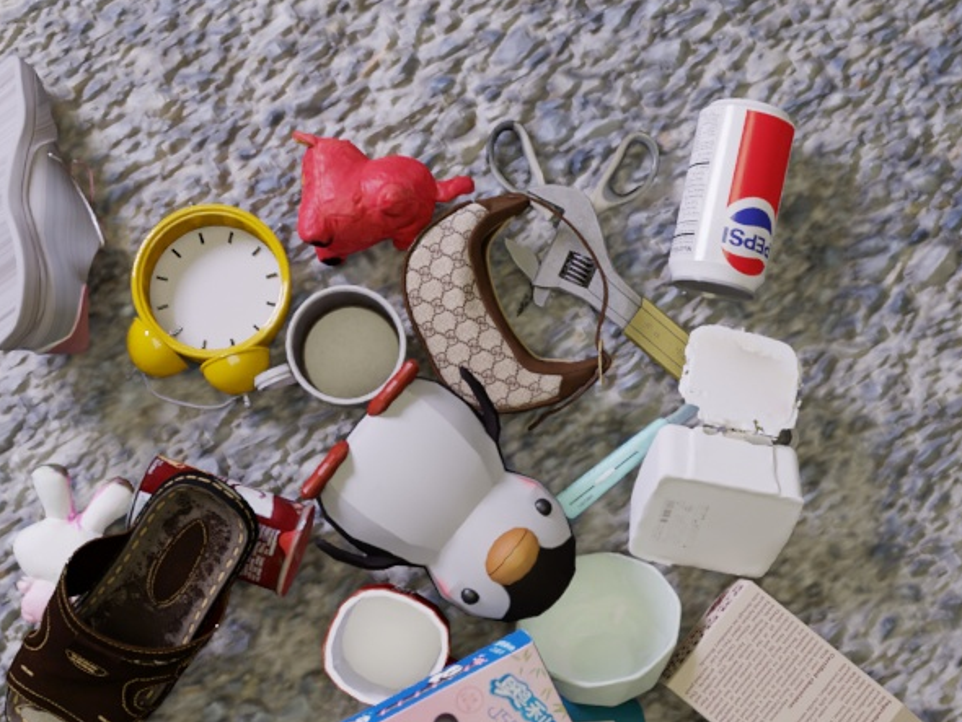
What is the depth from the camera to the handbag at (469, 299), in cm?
107.7
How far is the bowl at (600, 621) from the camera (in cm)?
107.2
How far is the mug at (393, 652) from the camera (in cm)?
106.3
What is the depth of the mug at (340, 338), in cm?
108.0
